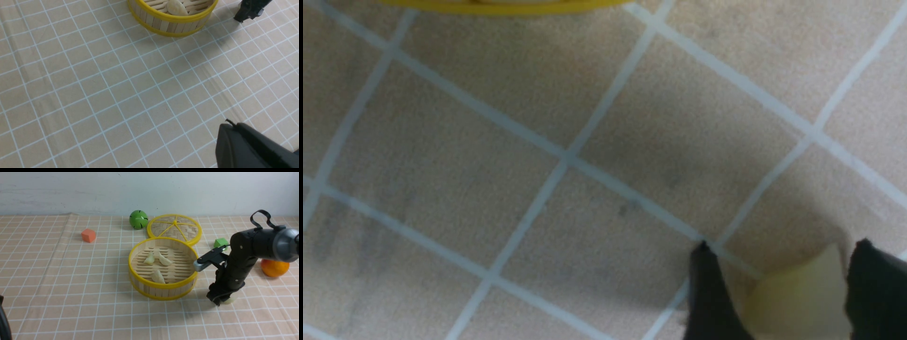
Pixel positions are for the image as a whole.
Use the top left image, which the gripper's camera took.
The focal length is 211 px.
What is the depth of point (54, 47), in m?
0.459
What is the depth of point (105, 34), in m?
0.494
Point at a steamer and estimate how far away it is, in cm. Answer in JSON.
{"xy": [172, 21], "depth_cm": 46.8}
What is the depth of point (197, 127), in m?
0.446
